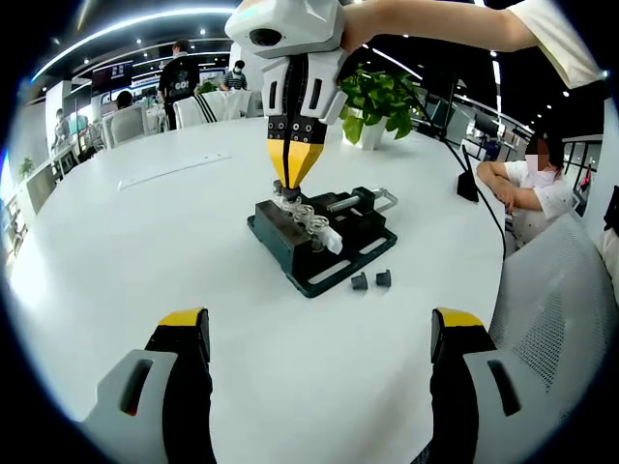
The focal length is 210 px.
Distance, the spot at pixel (347, 275) to the thin white strip at (175, 169)? Give it in meters. Around 0.439 meters
Depth-wise, the thin white strip at (175, 169) or the spot at pixel (347, 275): which comes first? The spot at pixel (347, 275)
How long would a straight line from the spot at pixel (319, 324) to the spot at pixel (195, 105) be? Give it in meters. Around 1.112 meters
In this picture, how far from the camera is the spot at pixel (195, 105)? Give it in meters. Around 0.782 meters
which is deeper the spot at pixel (427, 232) or the spot at pixel (477, 126) The spot at pixel (477, 126)
What's the range from the camera to the spot at pixel (319, 324)? Give it in meters. Around 0.164 meters
between the spot at pixel (309, 365) and the spot at pixel (174, 90) which is further from camera The spot at pixel (174, 90)
How far from the spot at pixel (309, 365) is the spot at pixel (427, 232)? Give it in meters. Around 0.269 meters
